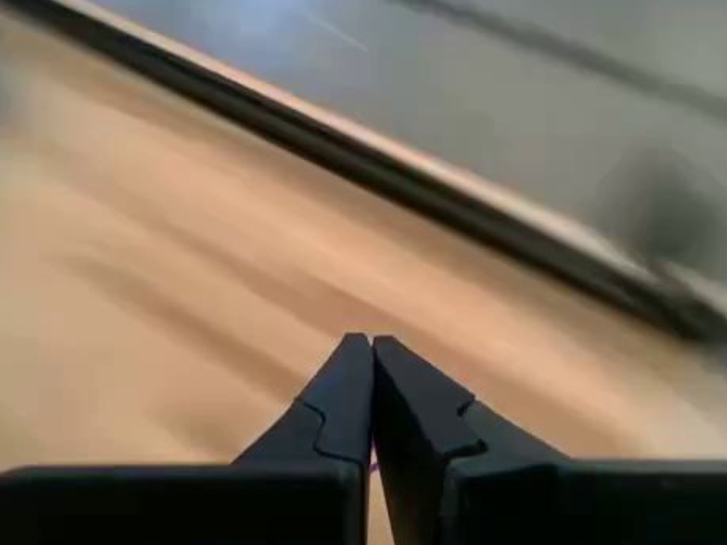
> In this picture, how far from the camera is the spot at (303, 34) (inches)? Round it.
65
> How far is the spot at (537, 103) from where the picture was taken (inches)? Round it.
61
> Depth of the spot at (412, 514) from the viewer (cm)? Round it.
7
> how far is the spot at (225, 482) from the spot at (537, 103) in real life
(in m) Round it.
1.68
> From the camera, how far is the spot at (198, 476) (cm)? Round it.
3
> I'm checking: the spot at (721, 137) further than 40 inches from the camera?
yes
